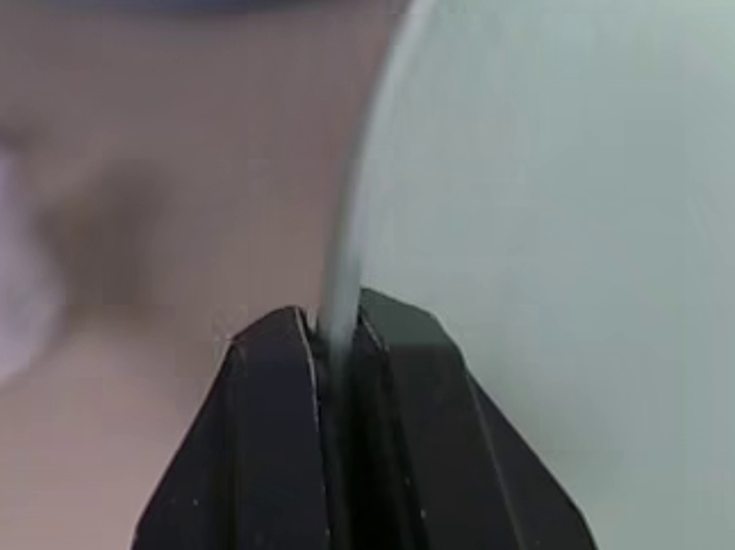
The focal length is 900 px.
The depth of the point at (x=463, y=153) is 124 millimetres.
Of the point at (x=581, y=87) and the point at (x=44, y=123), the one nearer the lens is the point at (x=581, y=87).
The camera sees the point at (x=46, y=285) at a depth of 165 millimetres.
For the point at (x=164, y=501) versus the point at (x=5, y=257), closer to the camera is the point at (x=164, y=501).
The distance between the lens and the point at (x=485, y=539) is 65 millimetres.
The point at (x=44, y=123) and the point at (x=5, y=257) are 30 millimetres apart.
